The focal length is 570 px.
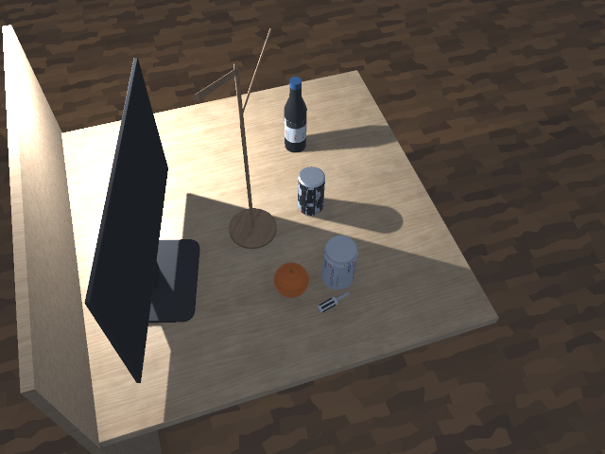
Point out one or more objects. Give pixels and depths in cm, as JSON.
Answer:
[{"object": "can", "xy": [311, 190], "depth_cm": 137.7}, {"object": "monitor", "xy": [137, 240], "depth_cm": 112.6}, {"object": "screwdriver", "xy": [330, 303], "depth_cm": 130.2}, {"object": "jar", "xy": [339, 262], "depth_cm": 124.2}]

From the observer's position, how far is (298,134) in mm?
1531

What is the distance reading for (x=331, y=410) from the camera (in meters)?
2.006

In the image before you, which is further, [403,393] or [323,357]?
[403,393]

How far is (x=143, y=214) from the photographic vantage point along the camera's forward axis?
1.176 m

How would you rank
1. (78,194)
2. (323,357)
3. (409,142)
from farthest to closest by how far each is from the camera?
1. (409,142)
2. (78,194)
3. (323,357)

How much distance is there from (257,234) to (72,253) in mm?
440

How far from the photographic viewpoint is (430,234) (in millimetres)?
1439

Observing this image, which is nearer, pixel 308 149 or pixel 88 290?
pixel 88 290

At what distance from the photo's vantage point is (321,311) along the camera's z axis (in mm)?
1297

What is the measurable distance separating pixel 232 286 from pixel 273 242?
6.10 inches

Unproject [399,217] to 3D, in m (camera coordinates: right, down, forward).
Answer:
(0.248, -0.025, 1.468)

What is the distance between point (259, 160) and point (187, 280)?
1.353 ft

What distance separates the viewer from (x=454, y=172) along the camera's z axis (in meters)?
2.633

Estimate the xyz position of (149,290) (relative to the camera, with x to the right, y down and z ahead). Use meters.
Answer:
(-0.325, 0.136, 1.217)

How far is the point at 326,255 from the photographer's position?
125.9cm

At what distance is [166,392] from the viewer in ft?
3.940

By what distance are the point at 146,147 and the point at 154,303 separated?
357mm
